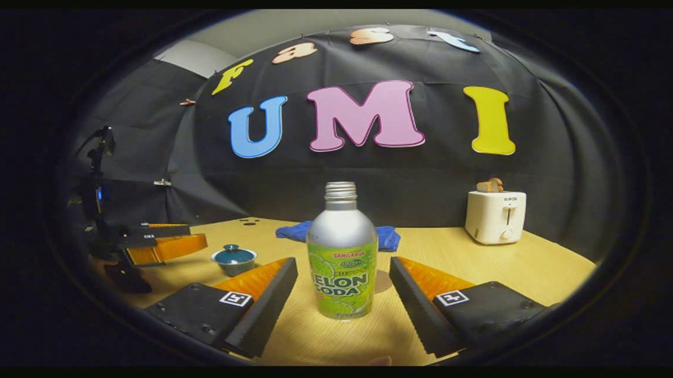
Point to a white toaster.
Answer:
(495, 215)

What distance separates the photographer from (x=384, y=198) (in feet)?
1.941

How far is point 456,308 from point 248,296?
4.37 inches

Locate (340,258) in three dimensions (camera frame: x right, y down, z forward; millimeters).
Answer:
(4, 69, 146)

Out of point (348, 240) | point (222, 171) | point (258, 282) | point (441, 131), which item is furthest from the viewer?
point (222, 171)

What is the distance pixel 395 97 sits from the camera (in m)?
0.514

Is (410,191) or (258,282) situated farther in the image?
(410,191)

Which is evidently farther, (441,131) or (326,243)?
(441,131)

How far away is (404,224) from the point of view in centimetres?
58.3

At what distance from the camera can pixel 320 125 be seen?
0.616 meters

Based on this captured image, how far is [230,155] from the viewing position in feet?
2.424

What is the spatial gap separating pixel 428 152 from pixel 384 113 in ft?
0.692

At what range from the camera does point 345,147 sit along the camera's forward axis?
0.606 metres

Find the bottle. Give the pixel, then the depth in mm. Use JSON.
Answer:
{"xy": [342, 258], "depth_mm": 146}

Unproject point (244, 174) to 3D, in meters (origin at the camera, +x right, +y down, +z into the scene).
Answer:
(-0.438, -0.088, 0.755)

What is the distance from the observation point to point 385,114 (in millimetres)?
538

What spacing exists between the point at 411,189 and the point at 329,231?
480 mm

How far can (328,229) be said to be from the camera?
0.155 m

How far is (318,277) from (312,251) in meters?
0.034
